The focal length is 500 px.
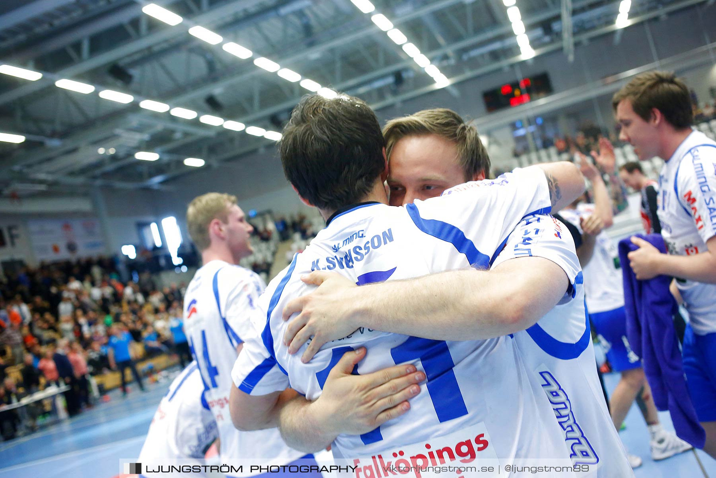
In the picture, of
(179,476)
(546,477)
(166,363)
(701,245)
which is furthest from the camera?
(166,363)

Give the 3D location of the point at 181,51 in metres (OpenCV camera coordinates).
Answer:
(-4.66, -4.95, 13.34)

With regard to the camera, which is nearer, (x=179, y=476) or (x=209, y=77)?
(x=179, y=476)

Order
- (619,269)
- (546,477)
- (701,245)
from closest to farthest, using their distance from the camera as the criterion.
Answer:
(546,477) → (701,245) → (619,269)

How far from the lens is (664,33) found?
10.2 meters

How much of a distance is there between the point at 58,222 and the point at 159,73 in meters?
8.73

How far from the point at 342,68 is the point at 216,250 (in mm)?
14264

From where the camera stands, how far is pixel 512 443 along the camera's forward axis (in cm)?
113

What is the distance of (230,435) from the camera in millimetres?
2693

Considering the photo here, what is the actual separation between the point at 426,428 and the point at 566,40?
14.4 m

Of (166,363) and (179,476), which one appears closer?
(179,476)

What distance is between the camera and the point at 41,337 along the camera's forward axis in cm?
1491

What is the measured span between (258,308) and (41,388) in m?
12.9

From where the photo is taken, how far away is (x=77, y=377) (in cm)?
1221

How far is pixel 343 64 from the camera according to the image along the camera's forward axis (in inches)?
638

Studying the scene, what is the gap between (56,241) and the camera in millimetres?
19219

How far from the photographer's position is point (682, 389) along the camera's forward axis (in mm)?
2129

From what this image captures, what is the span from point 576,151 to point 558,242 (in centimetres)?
976

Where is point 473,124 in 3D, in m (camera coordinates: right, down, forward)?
(0.42, -0.42, 1.84)

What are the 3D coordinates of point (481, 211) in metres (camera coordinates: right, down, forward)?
(0.29, -0.06, 1.16)

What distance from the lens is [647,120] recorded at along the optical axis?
2.38 m

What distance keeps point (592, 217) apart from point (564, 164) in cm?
82
